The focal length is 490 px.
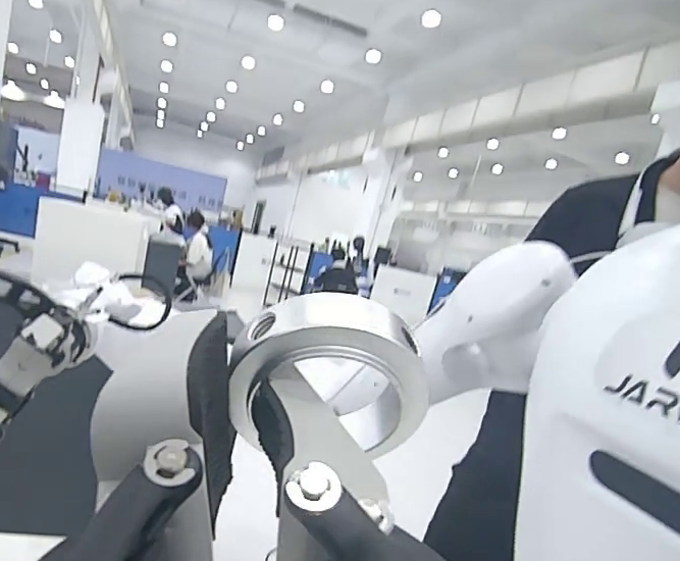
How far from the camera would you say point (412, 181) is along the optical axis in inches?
327.78

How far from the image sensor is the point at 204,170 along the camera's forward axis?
724.4 cm

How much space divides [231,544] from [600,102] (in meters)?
7.66

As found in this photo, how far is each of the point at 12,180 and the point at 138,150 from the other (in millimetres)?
1902

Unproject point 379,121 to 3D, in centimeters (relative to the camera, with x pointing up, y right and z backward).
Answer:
(254.8, 60.7, -864.8)

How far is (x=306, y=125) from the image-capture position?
818.1cm

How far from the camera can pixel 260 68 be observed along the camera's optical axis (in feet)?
26.11

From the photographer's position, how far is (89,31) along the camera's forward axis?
7.00m

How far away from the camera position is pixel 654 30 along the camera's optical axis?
683.1 centimetres

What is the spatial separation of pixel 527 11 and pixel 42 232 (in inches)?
294.35

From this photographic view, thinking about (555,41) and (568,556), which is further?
(555,41)

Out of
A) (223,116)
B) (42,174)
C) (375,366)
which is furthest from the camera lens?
(223,116)

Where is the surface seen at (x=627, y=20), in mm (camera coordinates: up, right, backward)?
(3084, 3410, -6813)

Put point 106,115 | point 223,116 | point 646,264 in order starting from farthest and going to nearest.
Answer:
point 223,116, point 106,115, point 646,264

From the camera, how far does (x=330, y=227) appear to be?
7460 millimetres

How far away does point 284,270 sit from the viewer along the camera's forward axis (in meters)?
6.75

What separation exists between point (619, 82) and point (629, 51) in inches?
15.35

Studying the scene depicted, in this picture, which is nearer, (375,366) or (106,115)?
(375,366)

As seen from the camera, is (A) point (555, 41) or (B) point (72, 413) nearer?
(B) point (72, 413)

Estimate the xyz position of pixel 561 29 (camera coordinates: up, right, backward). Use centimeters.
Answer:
(315.3, 275.9, -714.5)

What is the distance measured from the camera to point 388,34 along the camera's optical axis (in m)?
7.84

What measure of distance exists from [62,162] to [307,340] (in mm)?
7734

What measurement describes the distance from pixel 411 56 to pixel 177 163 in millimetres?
3971
